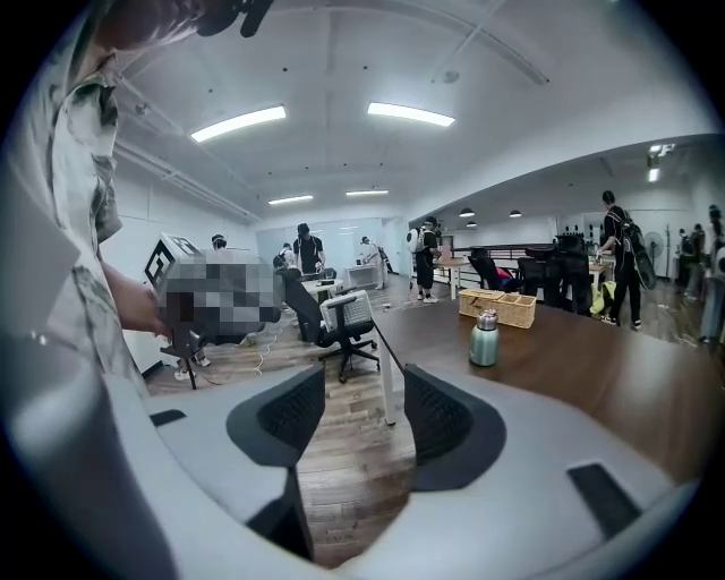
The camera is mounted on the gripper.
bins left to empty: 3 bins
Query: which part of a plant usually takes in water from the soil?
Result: the roots
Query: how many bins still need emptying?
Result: 3 bins
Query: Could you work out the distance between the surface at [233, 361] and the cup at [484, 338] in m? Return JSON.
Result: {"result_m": 2.73}
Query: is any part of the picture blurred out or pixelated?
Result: yes, there's a pixelated patch on the left side of the picture.
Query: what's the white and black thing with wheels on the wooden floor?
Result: an office chair
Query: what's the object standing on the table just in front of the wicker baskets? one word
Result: bottle
